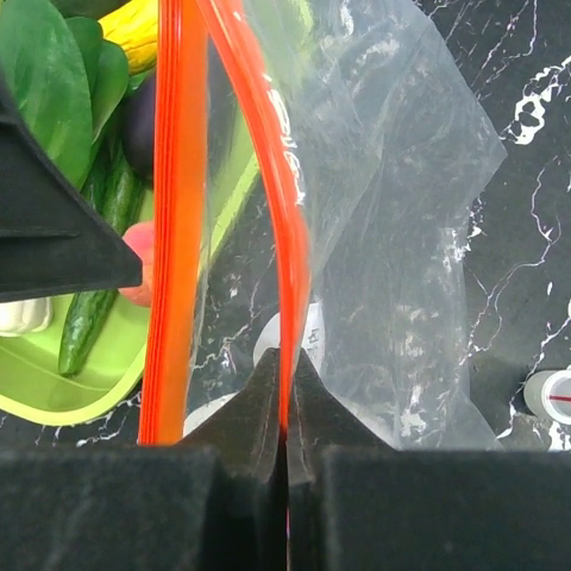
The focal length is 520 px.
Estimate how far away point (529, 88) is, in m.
0.40
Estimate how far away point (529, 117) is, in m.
0.40
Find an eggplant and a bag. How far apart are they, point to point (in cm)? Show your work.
Eggplant: at (137, 112), depth ≈ 36.9 cm
Bag: at (369, 237), depth ≈ 39.7 cm
Difference across the image ≈ 19.1 cm
Depth difference = 39.7 - 36.9 = 2.8 cm
Total distance = √(difference across the image² + depth difference²) = √(19.1² + 2.8²) = 19.3 cm
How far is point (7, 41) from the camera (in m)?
0.33
